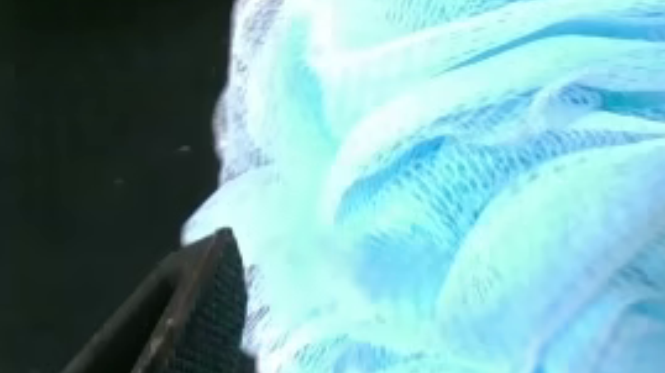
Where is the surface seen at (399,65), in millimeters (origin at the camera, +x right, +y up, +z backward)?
(9, 16, -109)

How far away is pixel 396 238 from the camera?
0.114 metres

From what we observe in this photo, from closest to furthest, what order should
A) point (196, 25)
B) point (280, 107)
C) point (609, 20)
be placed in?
point (609, 20) < point (280, 107) < point (196, 25)

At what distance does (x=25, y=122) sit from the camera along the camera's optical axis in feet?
0.778

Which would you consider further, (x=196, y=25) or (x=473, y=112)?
(x=196, y=25)

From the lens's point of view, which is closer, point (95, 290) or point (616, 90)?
point (616, 90)

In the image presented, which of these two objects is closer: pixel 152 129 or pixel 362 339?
pixel 362 339

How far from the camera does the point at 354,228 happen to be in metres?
0.116

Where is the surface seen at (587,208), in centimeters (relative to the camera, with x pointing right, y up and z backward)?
(3.3, -0.3, -10.1)

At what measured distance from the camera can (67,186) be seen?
0.237 metres

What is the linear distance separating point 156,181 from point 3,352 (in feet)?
0.231

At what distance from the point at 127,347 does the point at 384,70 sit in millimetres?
48

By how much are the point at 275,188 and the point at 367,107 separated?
2.3 cm

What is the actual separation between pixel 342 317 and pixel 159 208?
0.119 metres

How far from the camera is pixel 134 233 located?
0.771 feet

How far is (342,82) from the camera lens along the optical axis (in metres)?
0.113

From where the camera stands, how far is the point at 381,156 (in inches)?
4.32

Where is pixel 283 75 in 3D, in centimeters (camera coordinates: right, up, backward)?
(-0.6, 1.6, -12.2)

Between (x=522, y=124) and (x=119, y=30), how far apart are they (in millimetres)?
150

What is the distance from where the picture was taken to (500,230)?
10.6 cm

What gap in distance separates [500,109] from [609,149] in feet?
0.050

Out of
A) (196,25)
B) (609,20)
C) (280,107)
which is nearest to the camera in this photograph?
(609,20)

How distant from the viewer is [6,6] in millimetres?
234
